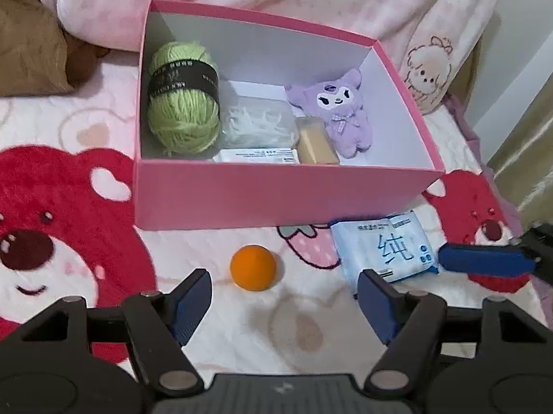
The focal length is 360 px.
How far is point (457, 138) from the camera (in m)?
0.569
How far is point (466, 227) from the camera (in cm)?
45.8
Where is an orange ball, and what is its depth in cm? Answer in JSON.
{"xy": [253, 267], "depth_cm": 28.9}
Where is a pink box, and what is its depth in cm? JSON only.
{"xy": [278, 195], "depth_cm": 30.1}
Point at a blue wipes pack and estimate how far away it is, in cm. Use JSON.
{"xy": [383, 250], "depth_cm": 37.8}
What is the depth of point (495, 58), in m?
0.809
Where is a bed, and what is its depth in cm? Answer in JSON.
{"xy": [36, 126], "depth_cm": 30.6}
